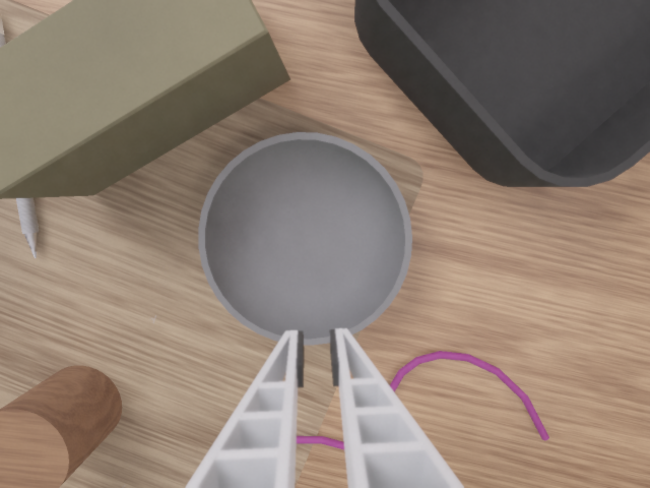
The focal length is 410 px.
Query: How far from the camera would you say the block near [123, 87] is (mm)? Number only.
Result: 138
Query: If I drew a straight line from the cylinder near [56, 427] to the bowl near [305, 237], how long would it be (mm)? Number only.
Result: 137
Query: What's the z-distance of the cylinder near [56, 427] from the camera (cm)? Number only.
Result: 17.8
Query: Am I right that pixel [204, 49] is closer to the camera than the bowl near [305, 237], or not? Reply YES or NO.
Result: YES
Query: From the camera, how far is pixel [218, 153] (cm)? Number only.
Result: 20.2
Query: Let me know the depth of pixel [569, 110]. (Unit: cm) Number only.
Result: 19.0
